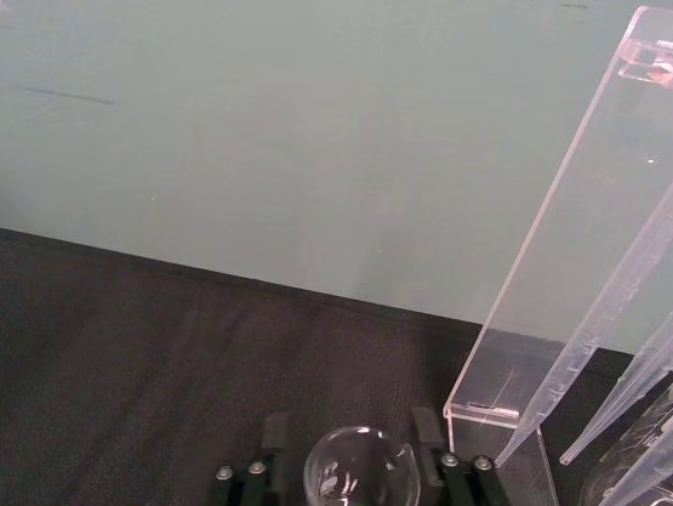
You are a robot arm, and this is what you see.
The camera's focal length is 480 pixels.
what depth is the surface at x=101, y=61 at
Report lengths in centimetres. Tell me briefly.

Roughly 51 cm from the viewpoint.

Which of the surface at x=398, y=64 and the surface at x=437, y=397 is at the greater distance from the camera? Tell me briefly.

It would be the surface at x=398, y=64.

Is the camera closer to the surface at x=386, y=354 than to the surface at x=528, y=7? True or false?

True

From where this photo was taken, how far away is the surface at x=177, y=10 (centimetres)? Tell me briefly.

46 cm.

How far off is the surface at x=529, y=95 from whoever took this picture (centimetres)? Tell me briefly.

Estimated at 47 cm.

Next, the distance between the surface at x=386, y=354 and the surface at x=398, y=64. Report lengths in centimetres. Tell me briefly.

About 31 cm apart.

